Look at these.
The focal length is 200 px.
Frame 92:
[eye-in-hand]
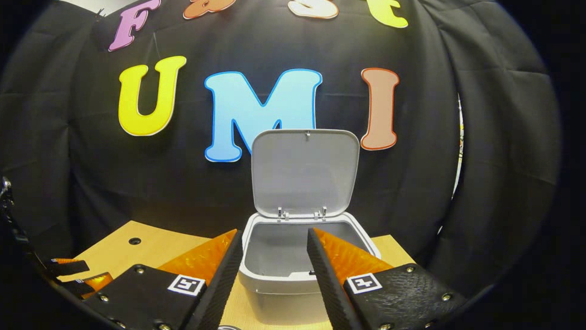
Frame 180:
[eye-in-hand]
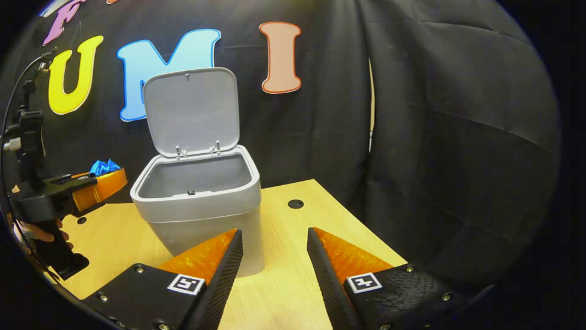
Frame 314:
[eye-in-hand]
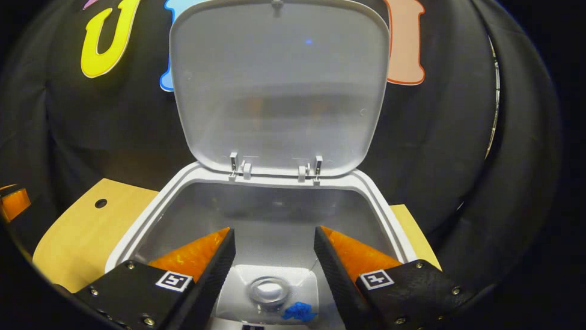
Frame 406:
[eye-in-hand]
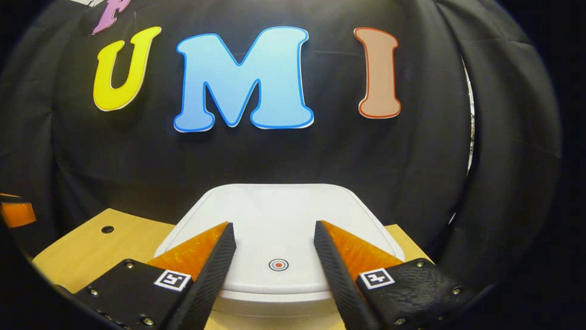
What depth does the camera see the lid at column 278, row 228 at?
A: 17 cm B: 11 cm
A
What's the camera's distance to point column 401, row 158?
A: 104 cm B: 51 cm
B
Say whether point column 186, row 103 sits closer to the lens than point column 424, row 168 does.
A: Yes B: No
A
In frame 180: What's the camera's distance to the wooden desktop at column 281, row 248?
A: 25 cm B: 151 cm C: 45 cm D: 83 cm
C
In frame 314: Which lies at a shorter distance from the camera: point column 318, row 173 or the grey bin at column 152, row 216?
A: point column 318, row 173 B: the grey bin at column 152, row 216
B
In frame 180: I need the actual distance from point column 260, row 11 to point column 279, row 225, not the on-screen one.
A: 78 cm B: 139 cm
A
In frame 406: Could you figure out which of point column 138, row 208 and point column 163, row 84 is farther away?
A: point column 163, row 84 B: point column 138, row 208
B
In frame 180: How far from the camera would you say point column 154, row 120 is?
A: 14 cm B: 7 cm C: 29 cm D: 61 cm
C
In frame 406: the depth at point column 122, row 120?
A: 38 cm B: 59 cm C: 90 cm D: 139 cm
A
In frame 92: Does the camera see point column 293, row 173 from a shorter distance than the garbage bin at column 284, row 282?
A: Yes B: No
B
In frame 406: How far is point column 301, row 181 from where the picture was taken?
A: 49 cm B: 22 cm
A
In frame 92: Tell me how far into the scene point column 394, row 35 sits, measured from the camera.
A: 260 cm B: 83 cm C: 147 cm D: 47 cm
D
